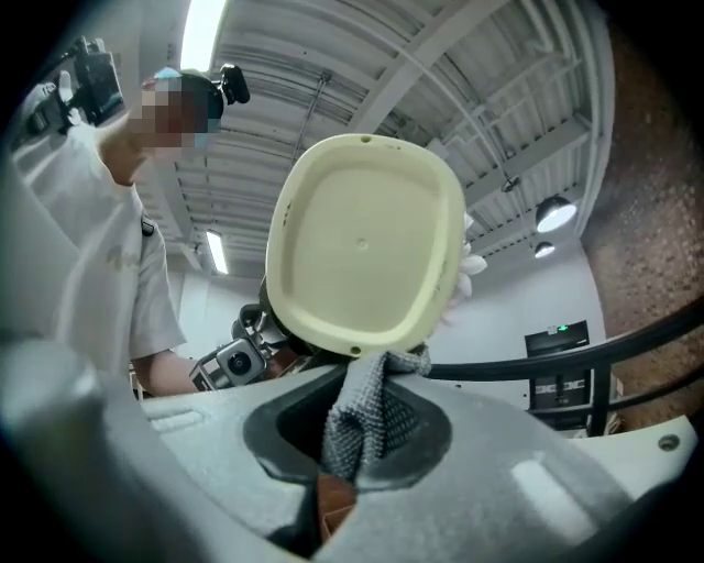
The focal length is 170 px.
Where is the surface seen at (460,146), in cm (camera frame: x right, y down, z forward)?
(124.3, -160.6, 142.2)

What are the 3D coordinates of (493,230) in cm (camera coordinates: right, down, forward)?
(330.2, -126.5, 317.5)

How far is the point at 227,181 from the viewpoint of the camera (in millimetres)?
1562

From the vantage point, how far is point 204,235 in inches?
89.02

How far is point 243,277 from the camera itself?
11.178 ft

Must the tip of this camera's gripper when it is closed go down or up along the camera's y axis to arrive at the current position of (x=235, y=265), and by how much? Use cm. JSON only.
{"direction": "up", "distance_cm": 46.1}

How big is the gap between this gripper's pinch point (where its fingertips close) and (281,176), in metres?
2.253

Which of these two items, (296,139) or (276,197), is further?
(276,197)

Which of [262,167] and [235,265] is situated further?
[235,265]

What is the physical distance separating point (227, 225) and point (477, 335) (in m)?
7.077

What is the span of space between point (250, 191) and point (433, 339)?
270.39 inches

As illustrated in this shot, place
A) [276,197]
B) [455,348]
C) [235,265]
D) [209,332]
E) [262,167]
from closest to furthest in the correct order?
[262,167], [276,197], [209,332], [235,265], [455,348]

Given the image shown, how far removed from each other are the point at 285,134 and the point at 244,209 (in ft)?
4.268

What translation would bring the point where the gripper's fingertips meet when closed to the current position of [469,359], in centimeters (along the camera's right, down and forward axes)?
(389.9, 250.8, 459.4)

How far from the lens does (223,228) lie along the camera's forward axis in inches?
90.38

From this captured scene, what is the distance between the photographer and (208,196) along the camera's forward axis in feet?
5.451

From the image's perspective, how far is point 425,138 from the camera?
134.0 cm

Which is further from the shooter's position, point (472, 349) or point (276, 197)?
point (472, 349)

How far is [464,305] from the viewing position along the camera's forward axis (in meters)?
5.048

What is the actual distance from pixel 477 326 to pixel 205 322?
739.3cm

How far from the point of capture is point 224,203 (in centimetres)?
186.5

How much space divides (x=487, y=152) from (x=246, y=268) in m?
4.785

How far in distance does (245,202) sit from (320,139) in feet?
4.483

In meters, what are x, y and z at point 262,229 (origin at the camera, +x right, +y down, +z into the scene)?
(-1.564, -0.926, 2.552)

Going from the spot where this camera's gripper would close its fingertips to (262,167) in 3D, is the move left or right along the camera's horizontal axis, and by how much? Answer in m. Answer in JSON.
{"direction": "left", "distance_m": 1.037}

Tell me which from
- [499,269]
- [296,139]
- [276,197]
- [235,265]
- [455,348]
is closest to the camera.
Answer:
[296,139]

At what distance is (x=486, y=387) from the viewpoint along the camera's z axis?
3.363 metres
